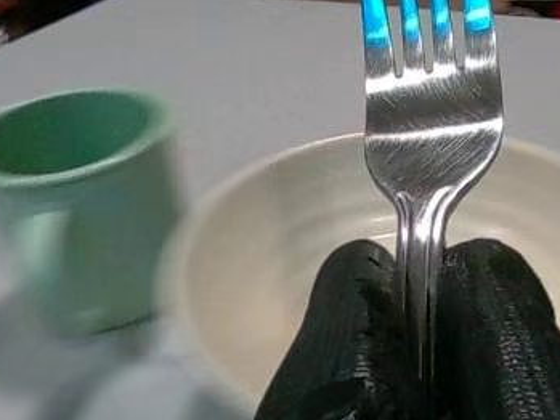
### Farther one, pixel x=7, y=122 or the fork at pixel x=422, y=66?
pixel x=7, y=122

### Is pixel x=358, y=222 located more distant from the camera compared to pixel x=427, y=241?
yes

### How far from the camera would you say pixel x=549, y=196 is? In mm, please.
251

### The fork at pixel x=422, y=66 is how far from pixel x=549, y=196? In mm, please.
157

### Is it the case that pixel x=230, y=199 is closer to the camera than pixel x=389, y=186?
no

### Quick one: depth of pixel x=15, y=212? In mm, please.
263

